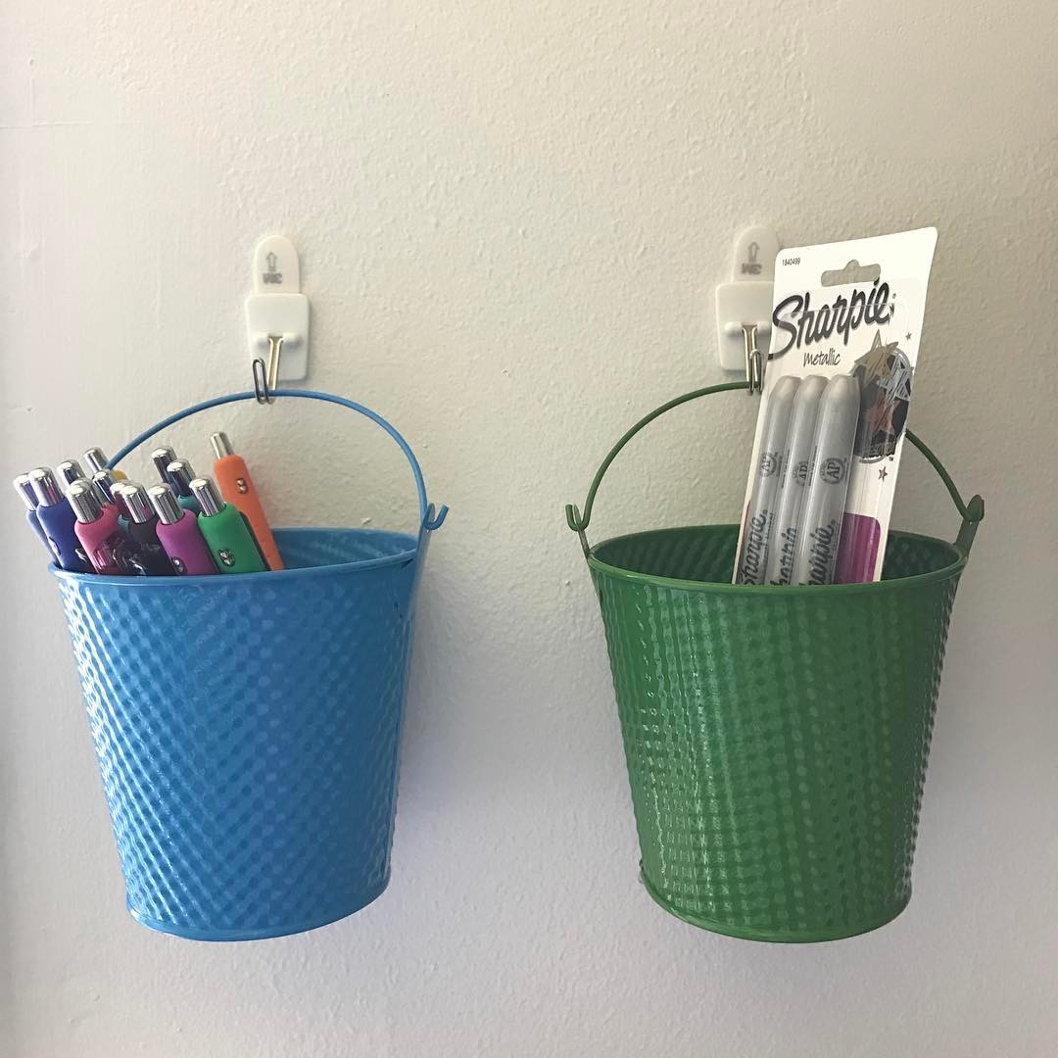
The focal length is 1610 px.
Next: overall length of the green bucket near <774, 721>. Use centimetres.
20
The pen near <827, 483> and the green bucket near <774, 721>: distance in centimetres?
9
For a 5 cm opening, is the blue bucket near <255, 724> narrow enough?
No
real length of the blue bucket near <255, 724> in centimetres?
19
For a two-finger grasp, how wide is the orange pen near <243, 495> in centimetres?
1
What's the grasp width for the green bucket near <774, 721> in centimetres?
11
